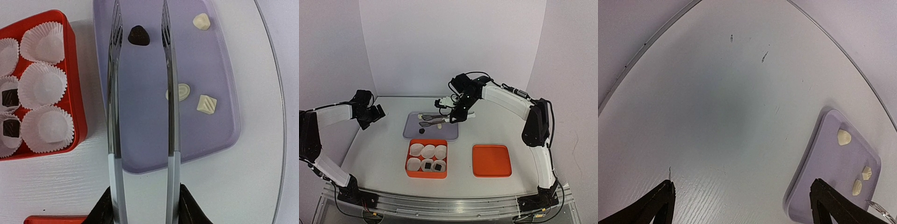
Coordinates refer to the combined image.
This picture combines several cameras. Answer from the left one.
Only counting the approach direction, the red box at (74,94) is forward of the fingertip plane by 11cm.
Seen from the hand camera, aiming at the dark chocolate at (139,36) calls for a shift up.
The in-plane displacement between the gripper axis and the red box at (74,94) amounts to 8cm to the left and 3cm up.
Depth-wise, along the approach, the purple tray at (224,135) lies in front of the fingers by 15cm.
